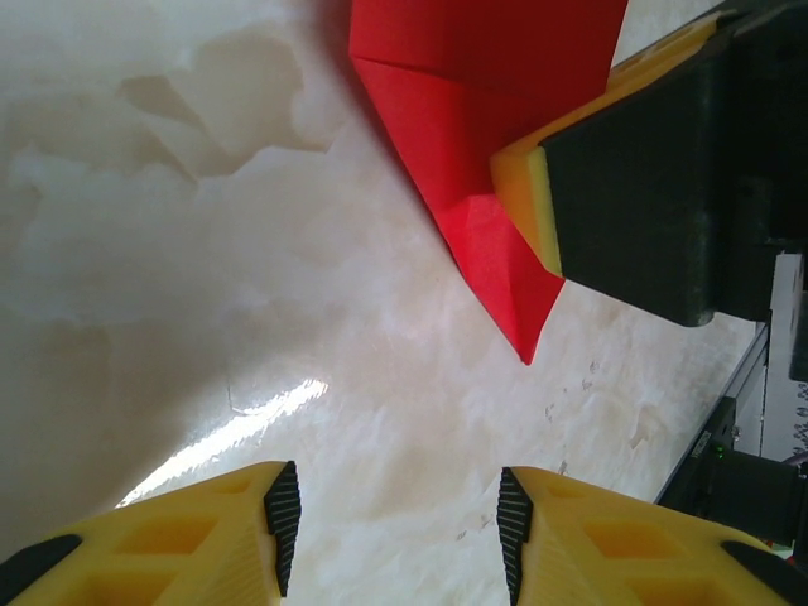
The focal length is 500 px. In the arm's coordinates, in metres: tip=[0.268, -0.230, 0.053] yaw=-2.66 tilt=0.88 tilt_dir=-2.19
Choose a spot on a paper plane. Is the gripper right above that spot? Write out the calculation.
Paper plane: at (469, 128)
Spot straight below the gripper: (280, 436)
Error right in the picture ≈ 0.050 m
Error up in the picture ≈ 0.079 m
Picture right, in the arm's axes = (cos(yaw), sin(yaw)) = (cos(-2.66), sin(-2.66)) = (-0.886, -0.463)
Picture up, in the arm's axes = (-sin(yaw), cos(yaw)) = (0.463, -0.886)
Move = error right × picture right + error up × picture up = 0.050 × (-0.886, -0.463) + 0.079 × (0.463, -0.886) = (-0.008, -0.093) m
New position = tip + move = (0.268, -0.230) + (-0.008, -0.093) = (0.260, -0.323) m
Distance to move = √((-0.008)² + (-0.093)²) = 0.093 m
Lined up (within 0.02 m)? 0.093 ≥ 0.02, so no
